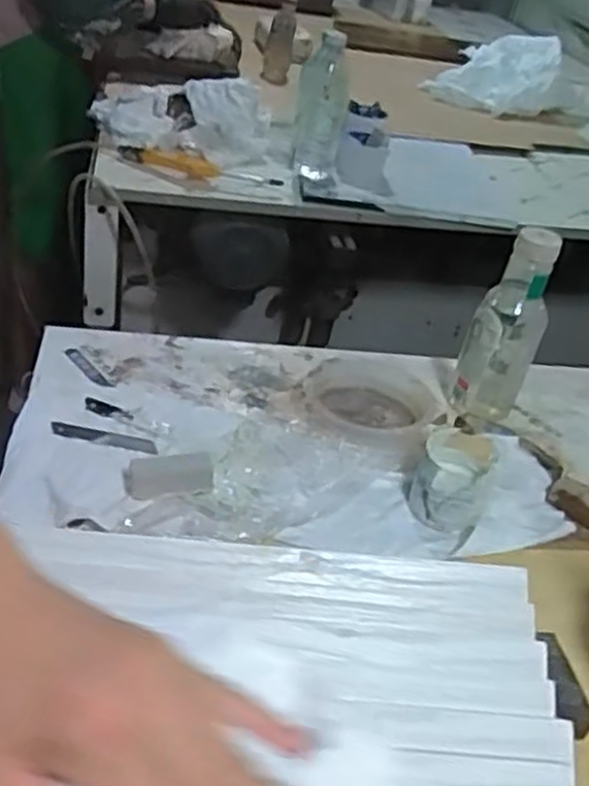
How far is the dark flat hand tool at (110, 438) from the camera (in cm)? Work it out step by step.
Edge pixels: (50, 427), (156, 448)
True span across the view ≈ 9.9 cm
Span in pixels = √((156 − 50)² + (448 − 427)²) = 108 px
Focal length ≈ 800 px
Distance from the camera = focal length × true span ÷ span in pixels = 800 × 9.9 ÷ 108 = 73.3 cm
